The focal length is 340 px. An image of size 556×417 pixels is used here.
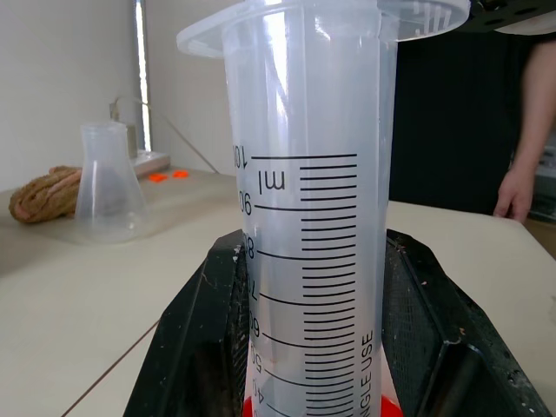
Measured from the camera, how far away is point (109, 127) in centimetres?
39.6

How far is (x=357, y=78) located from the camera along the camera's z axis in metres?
0.07

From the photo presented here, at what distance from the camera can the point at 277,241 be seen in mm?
75

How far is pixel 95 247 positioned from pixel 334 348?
388 mm

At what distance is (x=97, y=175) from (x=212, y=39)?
0.36m

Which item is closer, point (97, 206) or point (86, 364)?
point (86, 364)

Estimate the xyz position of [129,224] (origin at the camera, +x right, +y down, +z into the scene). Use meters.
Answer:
(-0.180, 0.016, 0.419)

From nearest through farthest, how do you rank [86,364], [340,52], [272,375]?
[340,52], [272,375], [86,364]

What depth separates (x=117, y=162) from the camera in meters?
0.40

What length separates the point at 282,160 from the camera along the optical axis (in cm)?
7.0

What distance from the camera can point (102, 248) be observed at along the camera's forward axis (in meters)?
0.39

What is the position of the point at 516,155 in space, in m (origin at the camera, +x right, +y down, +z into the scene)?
(0.476, -0.113, 0.671)

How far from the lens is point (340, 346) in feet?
0.26

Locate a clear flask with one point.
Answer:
(107, 182)

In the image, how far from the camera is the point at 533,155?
0.65 metres

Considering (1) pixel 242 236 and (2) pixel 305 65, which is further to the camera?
(1) pixel 242 236

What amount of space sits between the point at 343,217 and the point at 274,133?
2.2cm
